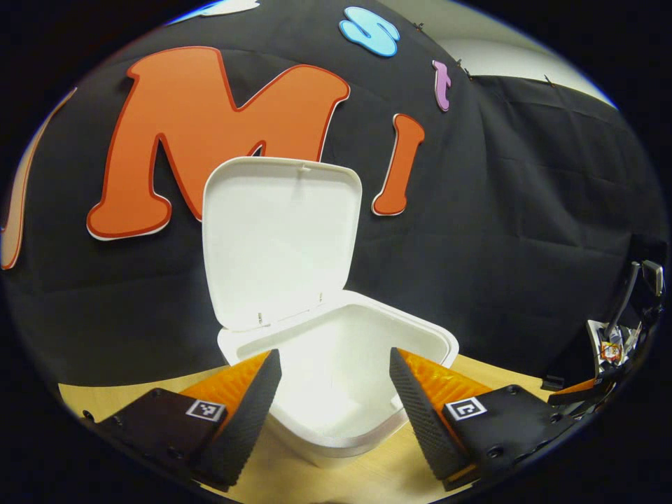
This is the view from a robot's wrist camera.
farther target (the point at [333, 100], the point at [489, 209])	The point at [489, 209].
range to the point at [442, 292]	0.88 m.
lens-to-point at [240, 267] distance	0.23 m.
